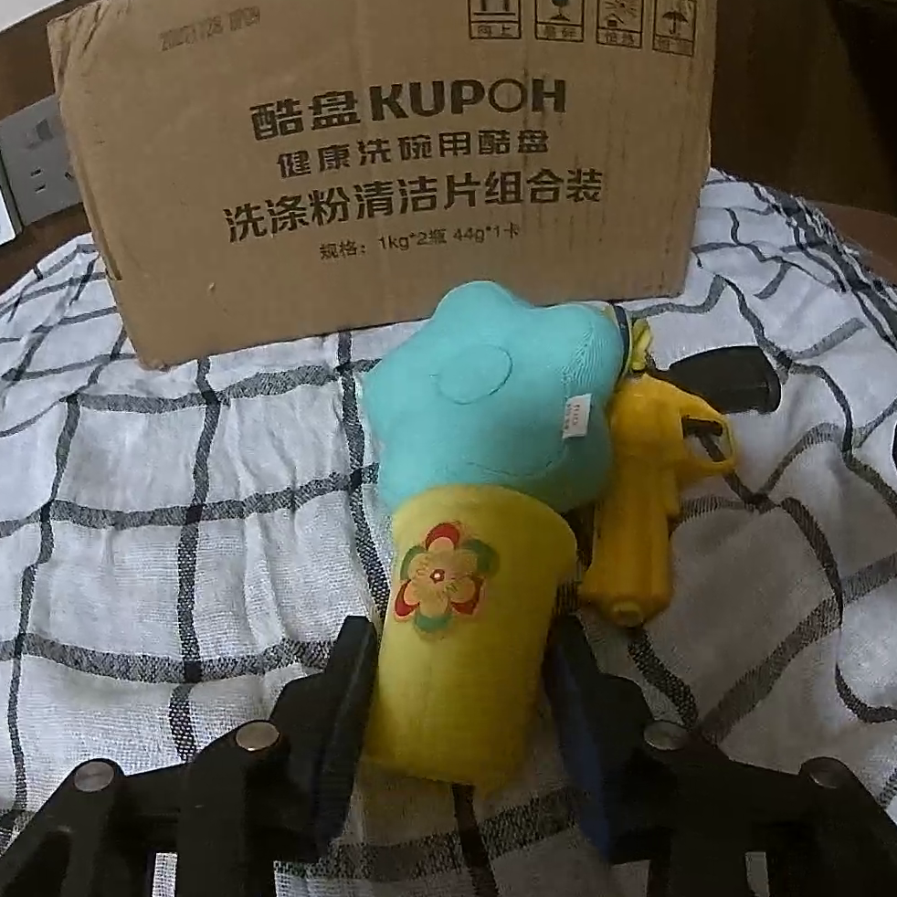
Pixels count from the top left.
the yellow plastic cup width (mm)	31
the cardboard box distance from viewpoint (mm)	150
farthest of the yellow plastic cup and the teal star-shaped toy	teal star-shaped toy
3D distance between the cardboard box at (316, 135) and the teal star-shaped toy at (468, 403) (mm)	104
